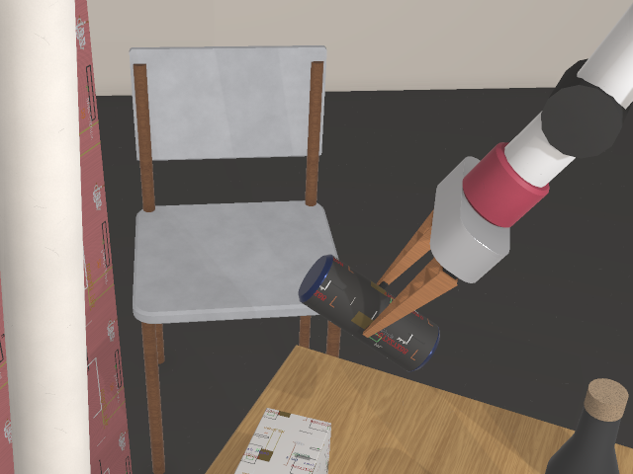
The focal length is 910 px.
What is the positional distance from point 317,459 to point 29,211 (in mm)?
461

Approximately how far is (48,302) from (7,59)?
13.0cm

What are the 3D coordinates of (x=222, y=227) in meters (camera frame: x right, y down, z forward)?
(-0.214, -0.021, 2.055)

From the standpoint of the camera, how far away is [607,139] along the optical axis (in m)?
0.67

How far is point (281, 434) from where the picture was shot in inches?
33.89

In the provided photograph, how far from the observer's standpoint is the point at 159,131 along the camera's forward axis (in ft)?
6.58

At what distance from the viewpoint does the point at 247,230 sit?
6.722 feet

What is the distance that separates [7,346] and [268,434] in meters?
0.40

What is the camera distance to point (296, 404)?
999mm

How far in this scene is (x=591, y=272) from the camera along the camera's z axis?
9.151 ft

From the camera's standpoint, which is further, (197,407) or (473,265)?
(197,407)

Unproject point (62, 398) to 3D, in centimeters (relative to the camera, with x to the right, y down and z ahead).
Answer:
(-14.2, 9.1, 50.8)

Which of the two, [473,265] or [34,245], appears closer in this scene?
[34,245]

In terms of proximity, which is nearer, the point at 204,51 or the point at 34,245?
the point at 34,245

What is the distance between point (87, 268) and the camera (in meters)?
1.11

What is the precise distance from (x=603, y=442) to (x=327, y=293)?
0.27 metres

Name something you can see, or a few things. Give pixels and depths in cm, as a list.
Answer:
- can [362,307]: 82.7 cm

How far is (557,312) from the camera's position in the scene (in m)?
2.61
